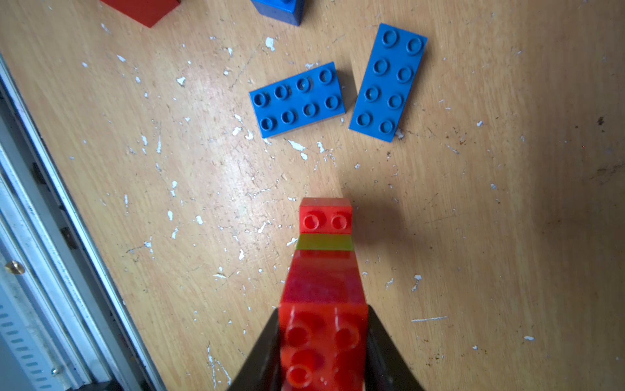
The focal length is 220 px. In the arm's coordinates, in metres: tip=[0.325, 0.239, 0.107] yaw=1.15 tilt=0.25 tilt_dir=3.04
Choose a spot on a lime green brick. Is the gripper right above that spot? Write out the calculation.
Lime green brick: at (324, 243)
Going straight down, the gripper lands at: (317, 318)
Gap right in the picture ≈ 0.001 m
Gap up in the picture ≈ 0.020 m
Picture right, in the arm's axes = (cos(yaw), sin(yaw)) = (cos(1.15), sin(1.15)) = (0.408, 0.913)
Picture up, in the arm's axes = (-sin(yaw), cos(yaw)) = (-0.913, 0.408)
Move = gap right × picture right + gap up × picture up = 0.001 × (0.408, 0.913) + 0.020 × (-0.913, 0.408) = (-0.018, 0.009) m
Target = tip + move = (0.325, 0.239) + (-0.018, 0.009) = (0.307, 0.248) m
Distance to move = √((-0.018)² + 0.009²) = 0.02012 m
Lined up (within 0.02 m)? 0.02012 ≥ 0.02, so no
